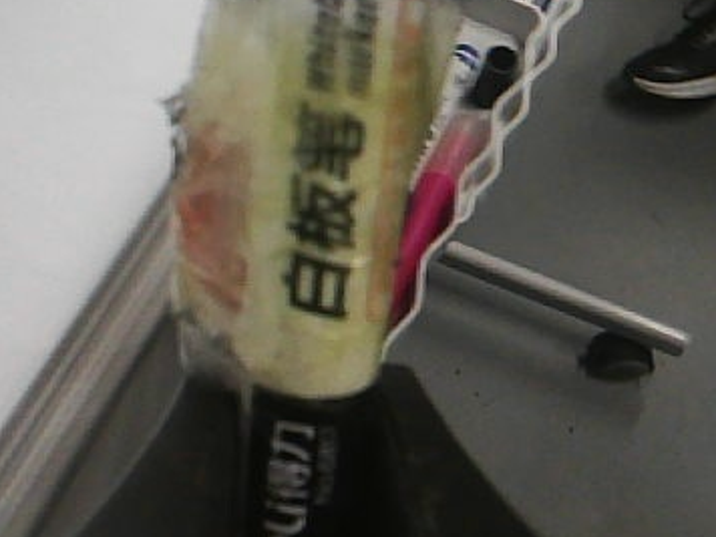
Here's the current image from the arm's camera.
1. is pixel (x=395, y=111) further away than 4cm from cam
Yep
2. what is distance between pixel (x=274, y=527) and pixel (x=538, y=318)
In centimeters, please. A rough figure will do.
106cm
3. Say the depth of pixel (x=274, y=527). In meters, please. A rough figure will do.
0.10m
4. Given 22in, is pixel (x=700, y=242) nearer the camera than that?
Nope
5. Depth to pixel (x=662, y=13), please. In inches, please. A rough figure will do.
51in
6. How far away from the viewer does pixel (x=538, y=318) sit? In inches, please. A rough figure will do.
45in
